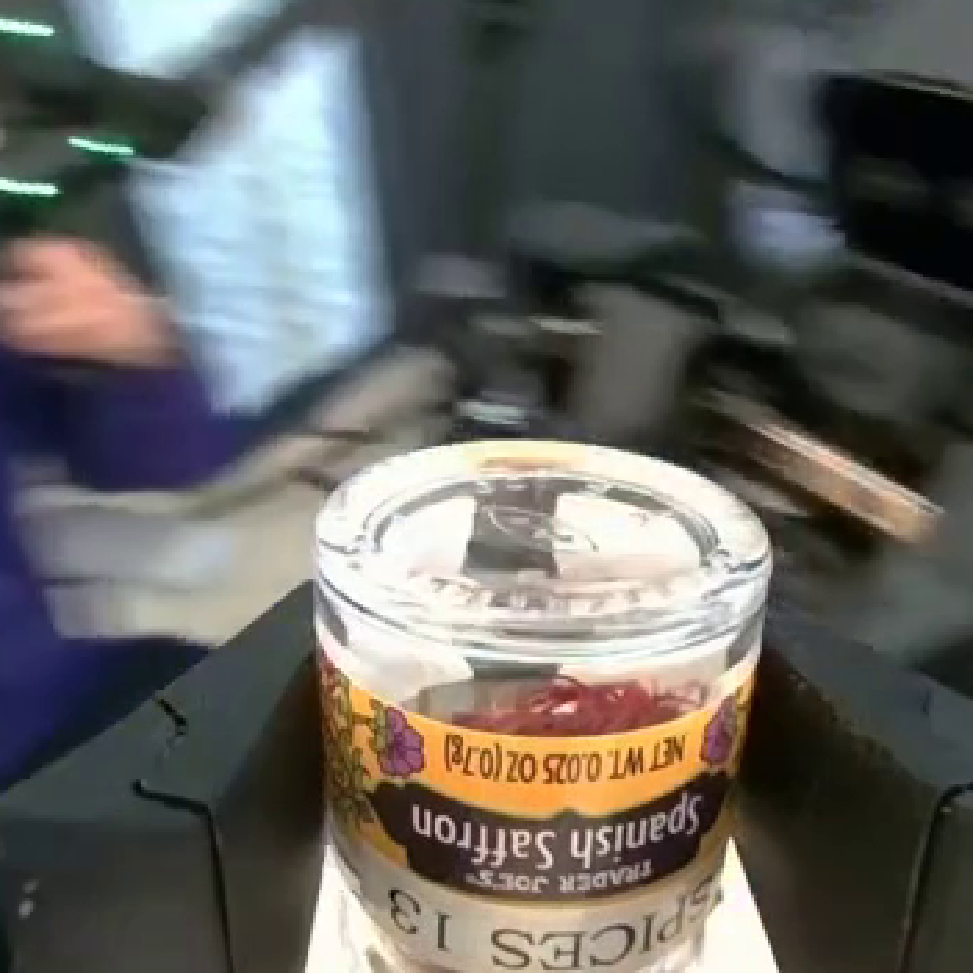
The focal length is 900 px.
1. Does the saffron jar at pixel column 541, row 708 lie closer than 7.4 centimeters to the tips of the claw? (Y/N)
Y
